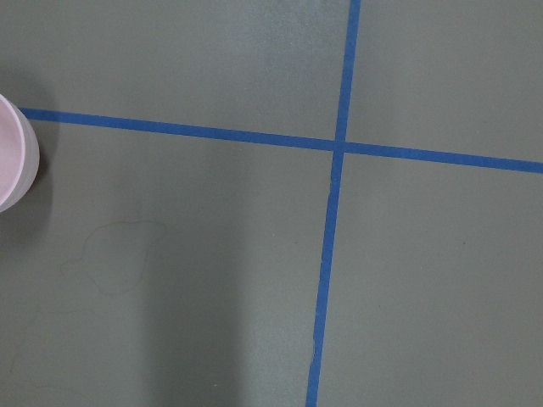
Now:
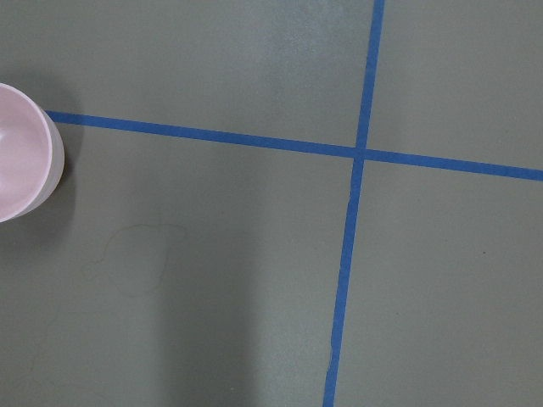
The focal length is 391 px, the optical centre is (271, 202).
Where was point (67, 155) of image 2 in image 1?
[42, 153]
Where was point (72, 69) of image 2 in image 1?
[46, 64]
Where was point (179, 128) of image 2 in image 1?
[156, 123]
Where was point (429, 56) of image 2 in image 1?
[407, 48]
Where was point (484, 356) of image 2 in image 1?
[465, 346]
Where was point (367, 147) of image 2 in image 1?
[347, 139]
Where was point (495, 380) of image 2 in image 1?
[476, 370]
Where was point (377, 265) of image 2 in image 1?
[359, 258]
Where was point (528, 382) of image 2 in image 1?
[509, 371]
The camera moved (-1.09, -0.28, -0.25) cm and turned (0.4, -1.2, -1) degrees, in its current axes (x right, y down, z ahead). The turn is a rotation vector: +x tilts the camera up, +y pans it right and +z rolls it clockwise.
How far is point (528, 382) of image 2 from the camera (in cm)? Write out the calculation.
Same point in image 1: (509, 371)
Lens distortion: small
Corrected for the turn = (509, 371) rotated by (-0.4, 1.2, 1) degrees = (518, 381)
Shift in x = 518 − 528 = -10 px
Pixels from centre = 518 − 271 = 247 px
Depth = (focal length × move right − pixels from centre × move ahead) ÷ shift = (391 × (-1.09) − 247 × (-0.25)) ÷ (-10) = (-426.19 − (-61.75)) ÷ (-10) = -364.44 ÷ (-10) = 36.4 cm
